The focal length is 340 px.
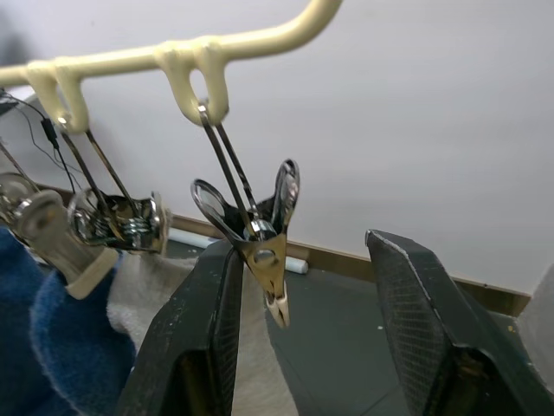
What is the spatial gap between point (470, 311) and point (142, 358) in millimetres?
62

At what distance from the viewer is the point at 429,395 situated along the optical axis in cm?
6.5

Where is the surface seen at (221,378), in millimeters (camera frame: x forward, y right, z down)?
(64, -11, 33)

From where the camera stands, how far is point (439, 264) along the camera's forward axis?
75mm

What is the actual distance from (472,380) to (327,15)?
9.7 cm

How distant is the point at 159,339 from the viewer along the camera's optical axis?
0.210ft

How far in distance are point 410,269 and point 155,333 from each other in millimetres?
55

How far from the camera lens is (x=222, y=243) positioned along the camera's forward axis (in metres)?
0.10

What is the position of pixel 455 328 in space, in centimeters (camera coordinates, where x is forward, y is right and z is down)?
(6.0, 3.2, 2.2)

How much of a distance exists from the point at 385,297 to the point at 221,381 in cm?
4.9

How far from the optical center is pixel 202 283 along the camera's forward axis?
7.5 centimetres

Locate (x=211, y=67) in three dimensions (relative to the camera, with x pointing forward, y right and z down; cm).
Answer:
(11.2, -2.2, -4.6)

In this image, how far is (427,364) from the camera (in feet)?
0.22

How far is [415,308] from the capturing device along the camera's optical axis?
7.1 cm

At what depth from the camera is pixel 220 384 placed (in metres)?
0.07

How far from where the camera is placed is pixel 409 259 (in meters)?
0.08
